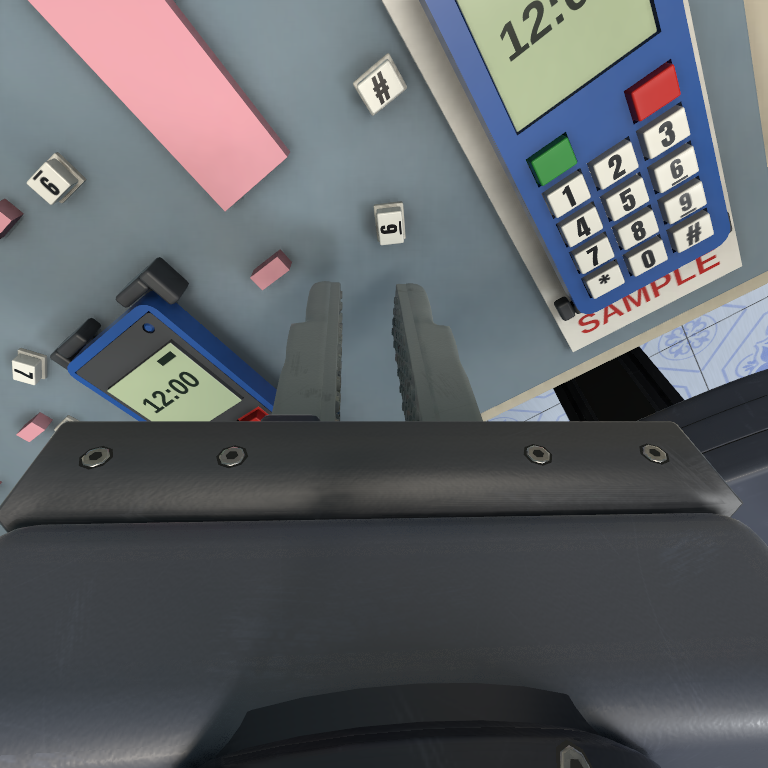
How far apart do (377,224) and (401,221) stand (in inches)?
0.45

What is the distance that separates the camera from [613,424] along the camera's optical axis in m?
0.082

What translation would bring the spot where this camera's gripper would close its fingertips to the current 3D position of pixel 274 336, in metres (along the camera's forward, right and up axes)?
(0.050, -0.046, -0.005)

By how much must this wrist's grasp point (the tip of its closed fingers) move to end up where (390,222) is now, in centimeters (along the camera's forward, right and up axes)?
(0.8, 0.8, 3.4)

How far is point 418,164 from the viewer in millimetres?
165

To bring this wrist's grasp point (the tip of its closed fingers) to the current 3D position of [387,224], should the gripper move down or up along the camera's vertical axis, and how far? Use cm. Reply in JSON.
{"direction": "up", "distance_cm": 3.3}

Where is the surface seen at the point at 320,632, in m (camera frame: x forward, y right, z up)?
(0.050, -0.007, -0.028)

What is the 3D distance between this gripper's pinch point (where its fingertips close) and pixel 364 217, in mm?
42

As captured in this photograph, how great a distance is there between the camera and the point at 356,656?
0.048 metres

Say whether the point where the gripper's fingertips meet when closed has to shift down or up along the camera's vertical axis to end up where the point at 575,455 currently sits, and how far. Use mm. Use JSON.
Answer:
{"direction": "down", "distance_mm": 40}

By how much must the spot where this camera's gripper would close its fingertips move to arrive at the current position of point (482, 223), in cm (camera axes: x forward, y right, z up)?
(1.9, 4.6, 3.7)

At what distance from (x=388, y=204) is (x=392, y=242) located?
0.56 inches

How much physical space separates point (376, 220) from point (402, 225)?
0.038 ft

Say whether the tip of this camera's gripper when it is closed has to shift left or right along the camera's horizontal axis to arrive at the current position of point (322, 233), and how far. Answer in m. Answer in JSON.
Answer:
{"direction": "left", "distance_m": 0.019}

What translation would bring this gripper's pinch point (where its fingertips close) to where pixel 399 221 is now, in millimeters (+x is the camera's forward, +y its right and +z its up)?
(8, 12, 34)

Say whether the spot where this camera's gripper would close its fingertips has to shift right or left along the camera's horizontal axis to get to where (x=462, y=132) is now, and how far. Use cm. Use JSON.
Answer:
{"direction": "right", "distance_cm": 3.4}

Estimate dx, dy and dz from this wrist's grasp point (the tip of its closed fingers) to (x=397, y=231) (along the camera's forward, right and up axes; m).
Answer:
(0.011, 0.011, 0.031)

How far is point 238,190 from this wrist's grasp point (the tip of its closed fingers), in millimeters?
64

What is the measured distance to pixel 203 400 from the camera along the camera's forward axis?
20.3 cm

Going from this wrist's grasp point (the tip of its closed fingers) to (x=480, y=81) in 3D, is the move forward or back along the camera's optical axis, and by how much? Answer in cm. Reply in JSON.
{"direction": "back", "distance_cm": 2.9}
